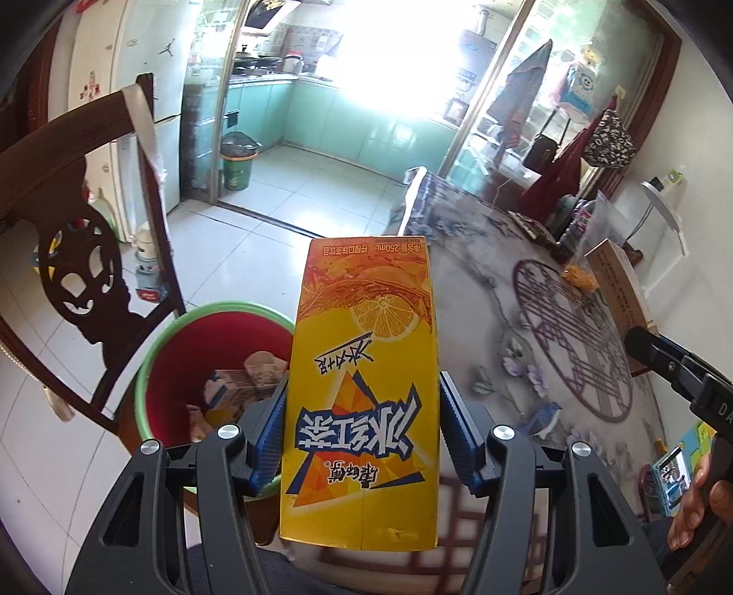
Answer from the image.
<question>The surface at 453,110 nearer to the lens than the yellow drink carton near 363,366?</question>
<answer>no</answer>
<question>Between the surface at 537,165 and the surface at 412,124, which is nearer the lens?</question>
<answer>the surface at 537,165</answer>
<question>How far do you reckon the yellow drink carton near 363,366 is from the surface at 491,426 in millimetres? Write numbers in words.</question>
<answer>fifty millimetres</answer>
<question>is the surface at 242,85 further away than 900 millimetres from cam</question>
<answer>yes</answer>
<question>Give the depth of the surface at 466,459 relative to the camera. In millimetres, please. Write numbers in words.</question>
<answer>seventy-four millimetres</answer>
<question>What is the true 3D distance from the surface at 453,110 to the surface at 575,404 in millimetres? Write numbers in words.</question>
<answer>two thousand seven hundred seventy-two millimetres</answer>
